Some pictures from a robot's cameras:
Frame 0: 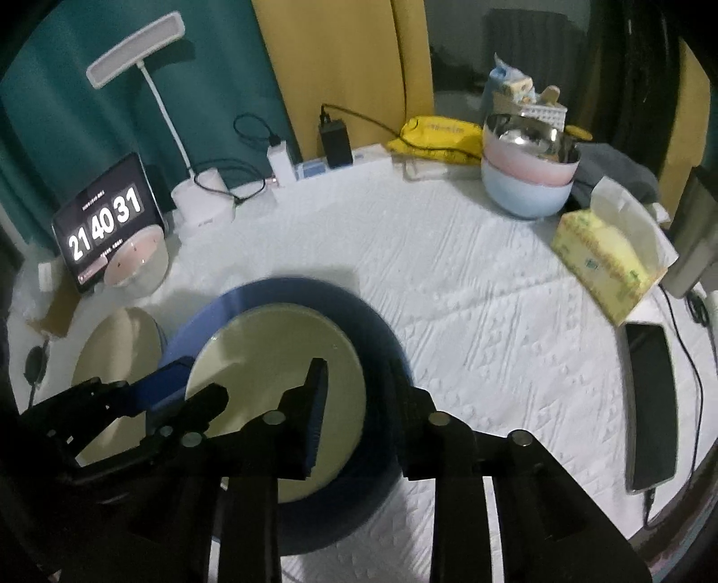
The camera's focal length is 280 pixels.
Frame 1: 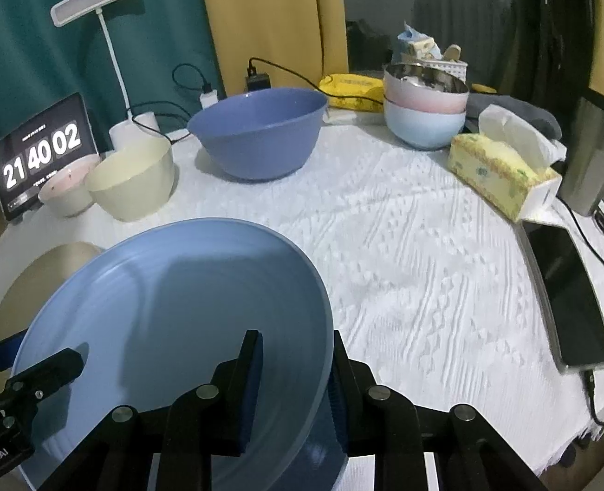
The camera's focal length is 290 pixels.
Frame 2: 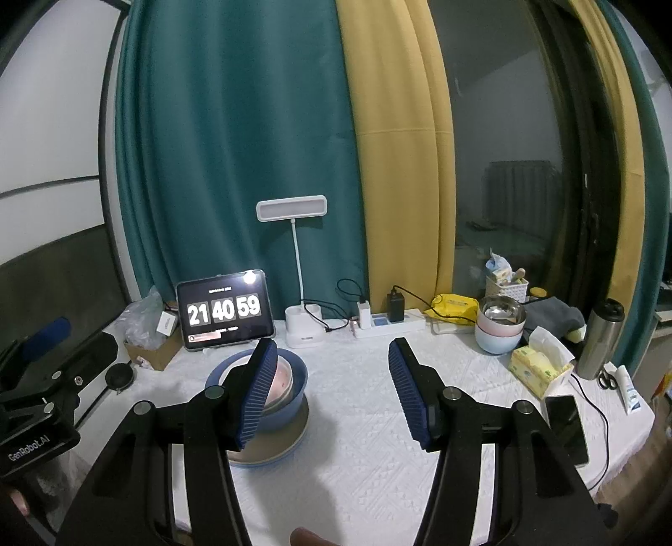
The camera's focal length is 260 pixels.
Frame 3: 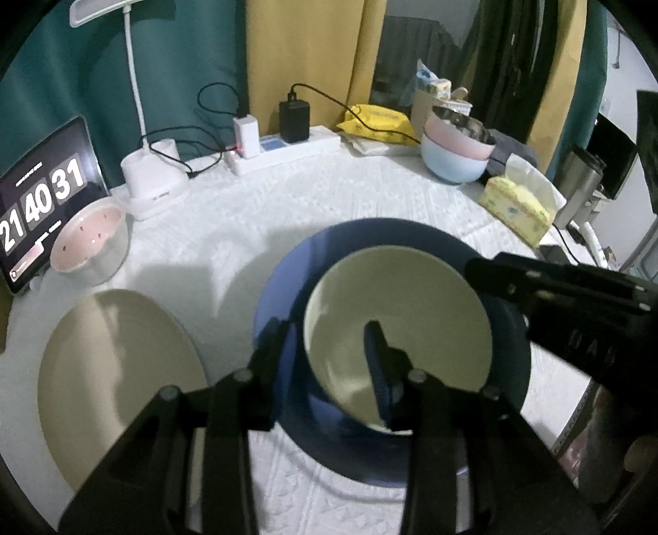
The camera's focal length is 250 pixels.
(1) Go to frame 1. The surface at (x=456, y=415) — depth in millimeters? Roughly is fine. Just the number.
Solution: 60
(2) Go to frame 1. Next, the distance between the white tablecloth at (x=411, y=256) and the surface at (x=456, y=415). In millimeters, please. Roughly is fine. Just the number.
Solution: 179
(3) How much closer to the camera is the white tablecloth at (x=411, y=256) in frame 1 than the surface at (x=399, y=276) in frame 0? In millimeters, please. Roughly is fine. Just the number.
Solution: 40
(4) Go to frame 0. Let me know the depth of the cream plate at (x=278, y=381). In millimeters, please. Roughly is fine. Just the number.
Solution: 162
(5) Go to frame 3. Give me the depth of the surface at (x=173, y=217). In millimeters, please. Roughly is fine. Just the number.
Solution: 282
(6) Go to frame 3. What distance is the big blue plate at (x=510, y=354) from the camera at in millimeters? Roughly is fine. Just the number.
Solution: 122
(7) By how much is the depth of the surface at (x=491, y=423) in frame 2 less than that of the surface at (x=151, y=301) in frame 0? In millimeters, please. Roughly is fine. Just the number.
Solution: 249
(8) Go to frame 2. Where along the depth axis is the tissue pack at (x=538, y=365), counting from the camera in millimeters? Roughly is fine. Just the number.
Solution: 346
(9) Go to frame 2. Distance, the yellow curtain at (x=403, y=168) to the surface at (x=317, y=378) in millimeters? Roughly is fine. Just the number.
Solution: 487
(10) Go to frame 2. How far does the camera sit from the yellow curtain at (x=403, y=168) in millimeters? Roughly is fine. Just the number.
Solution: 527
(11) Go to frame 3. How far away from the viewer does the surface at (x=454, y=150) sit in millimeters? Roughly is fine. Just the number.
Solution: 303
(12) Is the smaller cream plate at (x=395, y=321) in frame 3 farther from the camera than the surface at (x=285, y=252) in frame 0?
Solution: No
